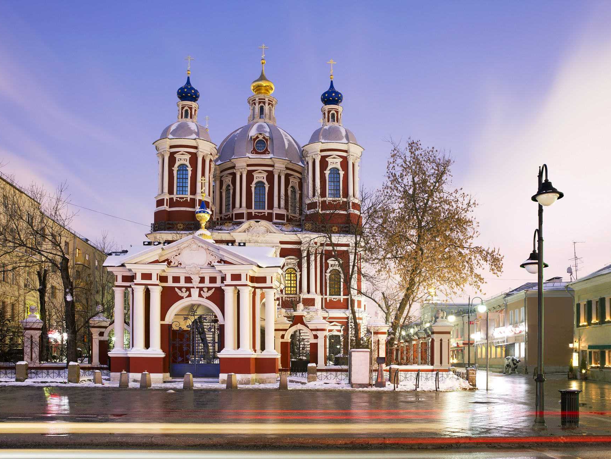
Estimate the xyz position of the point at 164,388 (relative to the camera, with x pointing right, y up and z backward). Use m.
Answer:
(-5.71, -6.42, -28.11)

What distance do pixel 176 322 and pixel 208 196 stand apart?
22078 mm

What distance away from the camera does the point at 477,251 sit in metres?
35.9

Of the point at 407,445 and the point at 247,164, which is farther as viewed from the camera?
the point at 247,164

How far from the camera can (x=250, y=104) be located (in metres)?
60.1

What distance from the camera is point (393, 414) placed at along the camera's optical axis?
675 inches

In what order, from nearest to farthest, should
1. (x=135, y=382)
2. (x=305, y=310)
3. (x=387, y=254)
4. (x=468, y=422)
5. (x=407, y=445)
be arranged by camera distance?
(x=407, y=445) < (x=468, y=422) < (x=135, y=382) < (x=387, y=254) < (x=305, y=310)

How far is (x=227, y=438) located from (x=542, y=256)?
8632 mm

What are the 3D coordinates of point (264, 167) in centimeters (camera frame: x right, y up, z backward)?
(-321, 488, -5465)

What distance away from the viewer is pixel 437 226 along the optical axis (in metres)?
35.6

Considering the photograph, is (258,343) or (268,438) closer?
(268,438)

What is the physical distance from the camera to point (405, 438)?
12.6 m

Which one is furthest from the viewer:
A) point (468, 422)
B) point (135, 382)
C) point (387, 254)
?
point (387, 254)

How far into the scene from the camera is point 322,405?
65.1ft

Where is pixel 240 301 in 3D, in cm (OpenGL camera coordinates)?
(-285, -313, -3043)

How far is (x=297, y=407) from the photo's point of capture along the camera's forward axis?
19.1 m

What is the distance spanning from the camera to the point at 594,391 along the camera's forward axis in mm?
29300

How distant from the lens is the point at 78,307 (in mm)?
68880

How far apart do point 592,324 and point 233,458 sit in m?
36.3

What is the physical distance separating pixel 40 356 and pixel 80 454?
31.0 m

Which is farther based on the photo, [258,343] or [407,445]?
[258,343]

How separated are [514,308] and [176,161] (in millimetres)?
29959

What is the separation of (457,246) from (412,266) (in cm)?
263
